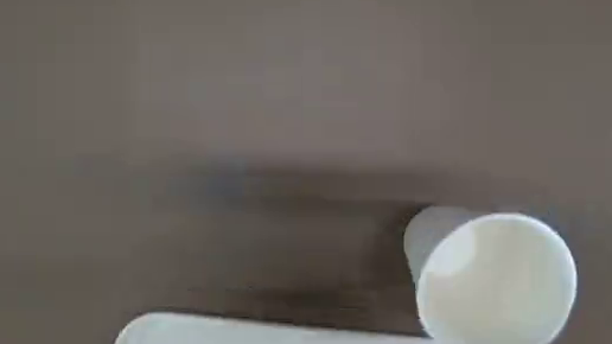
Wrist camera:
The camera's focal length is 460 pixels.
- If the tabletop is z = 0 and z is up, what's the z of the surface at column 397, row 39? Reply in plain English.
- The surface at column 397, row 39 is 0.0cm above the tabletop.
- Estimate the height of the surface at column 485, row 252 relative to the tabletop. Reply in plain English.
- Relative to the tabletop, the height of the surface at column 485, row 252 is 2.2cm.
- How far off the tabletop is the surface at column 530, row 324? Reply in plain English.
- Measured up from the tabletop, the surface at column 530, row 324 is at 9.4cm.
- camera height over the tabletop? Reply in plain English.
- The camera is 31.4cm above the tabletop.
